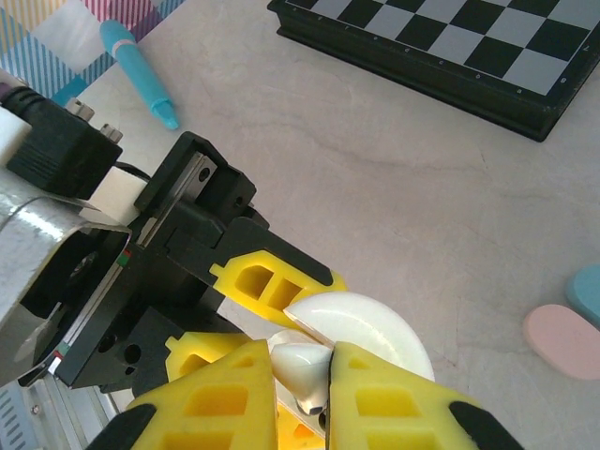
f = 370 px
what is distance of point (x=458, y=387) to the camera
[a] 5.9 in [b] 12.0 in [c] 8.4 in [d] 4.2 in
b
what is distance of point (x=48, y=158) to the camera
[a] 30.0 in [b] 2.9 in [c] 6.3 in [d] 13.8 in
b
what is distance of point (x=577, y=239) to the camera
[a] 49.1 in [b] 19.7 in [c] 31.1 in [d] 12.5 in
d
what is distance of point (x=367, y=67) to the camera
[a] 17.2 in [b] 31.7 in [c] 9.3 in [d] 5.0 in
a
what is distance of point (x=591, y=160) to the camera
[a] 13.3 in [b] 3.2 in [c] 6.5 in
a
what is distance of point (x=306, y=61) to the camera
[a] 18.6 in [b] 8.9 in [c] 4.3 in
a
